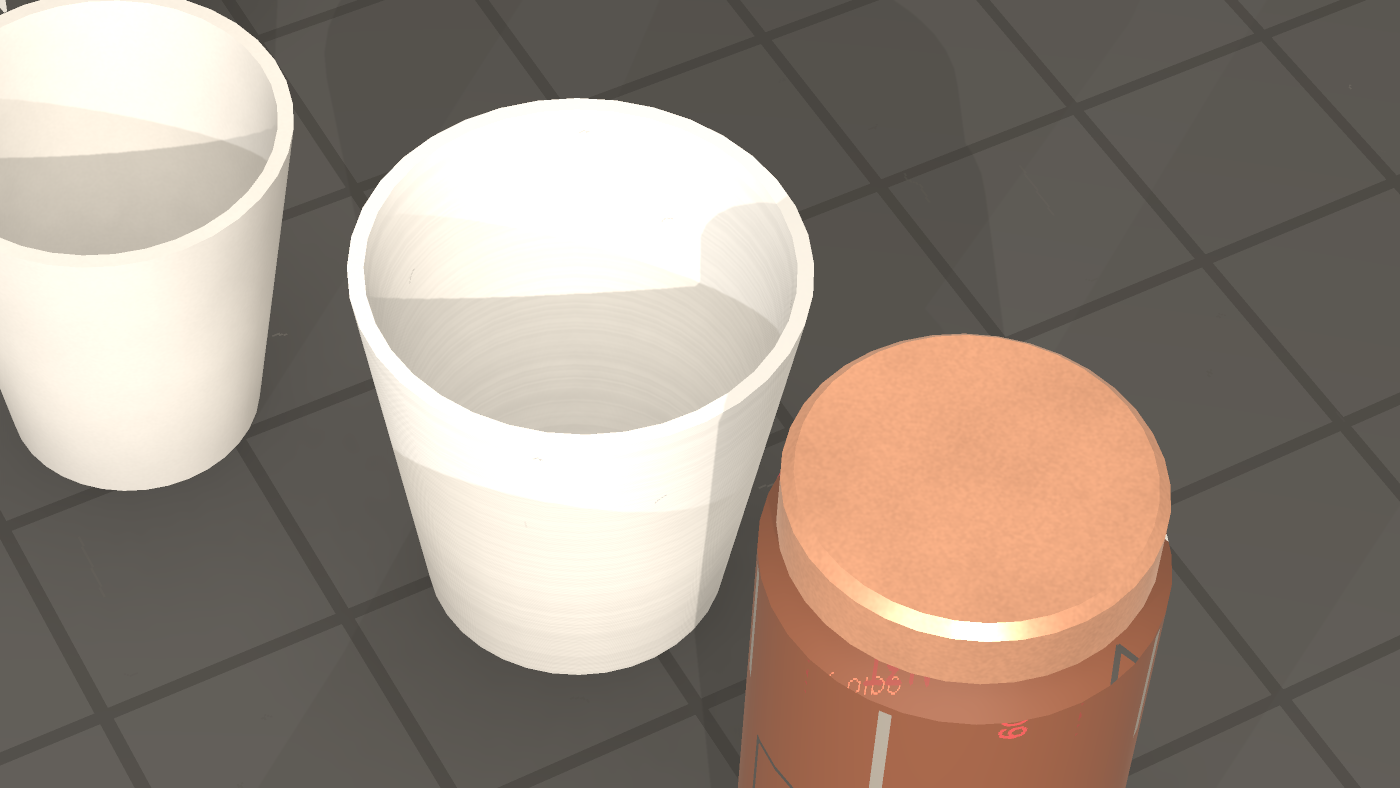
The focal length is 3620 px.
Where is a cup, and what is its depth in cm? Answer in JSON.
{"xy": [585, 333], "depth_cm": 71.4}
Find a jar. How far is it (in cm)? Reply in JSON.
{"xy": [957, 576], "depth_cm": 54.7}
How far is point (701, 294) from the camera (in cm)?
69.5
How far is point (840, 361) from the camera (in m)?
0.753
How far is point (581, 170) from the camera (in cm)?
68.7
